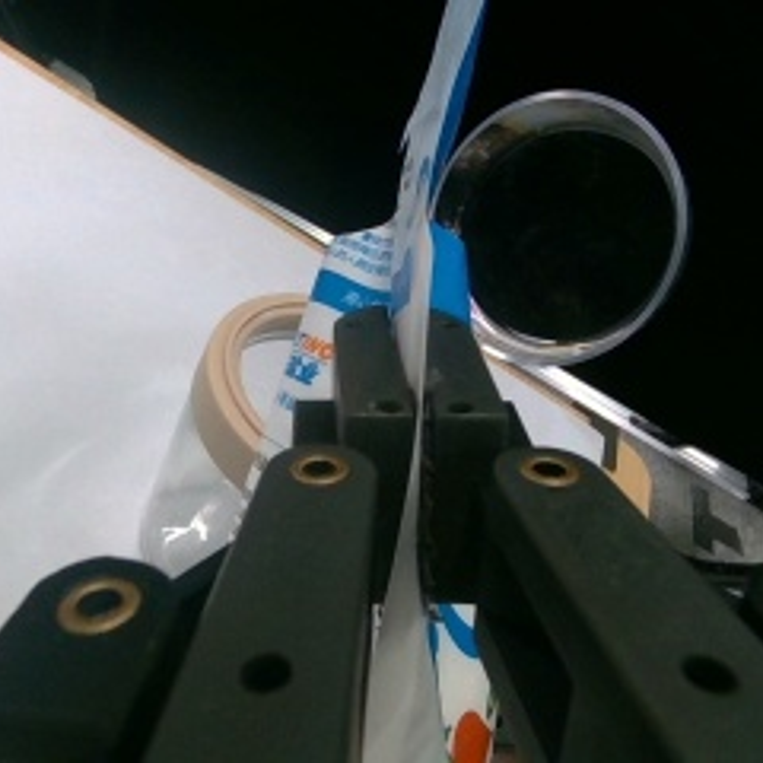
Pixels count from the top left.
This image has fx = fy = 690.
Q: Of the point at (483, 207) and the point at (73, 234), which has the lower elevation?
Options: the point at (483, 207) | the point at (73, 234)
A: the point at (73, 234)
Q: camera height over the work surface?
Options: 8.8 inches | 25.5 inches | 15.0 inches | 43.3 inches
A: 8.8 inches
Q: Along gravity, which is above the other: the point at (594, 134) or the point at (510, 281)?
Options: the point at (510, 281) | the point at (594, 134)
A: the point at (594, 134)
